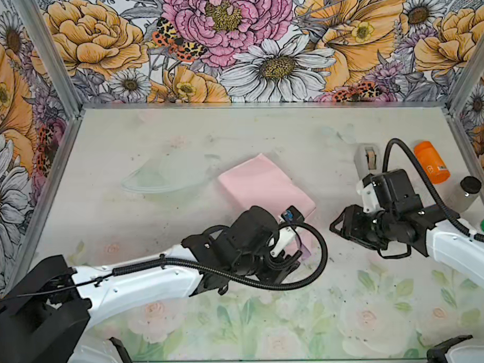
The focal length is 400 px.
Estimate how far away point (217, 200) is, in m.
1.026
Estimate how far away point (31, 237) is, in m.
1.007
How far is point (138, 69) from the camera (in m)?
1.192
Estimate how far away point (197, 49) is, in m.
1.131
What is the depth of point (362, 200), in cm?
81.5
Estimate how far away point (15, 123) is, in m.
0.981
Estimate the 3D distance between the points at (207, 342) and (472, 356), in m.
0.479
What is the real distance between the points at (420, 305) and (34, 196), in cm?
98.7
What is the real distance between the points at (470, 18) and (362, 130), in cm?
41.0
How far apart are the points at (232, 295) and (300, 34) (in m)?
0.693
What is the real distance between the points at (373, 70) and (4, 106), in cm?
98.9
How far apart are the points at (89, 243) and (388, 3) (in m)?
0.951
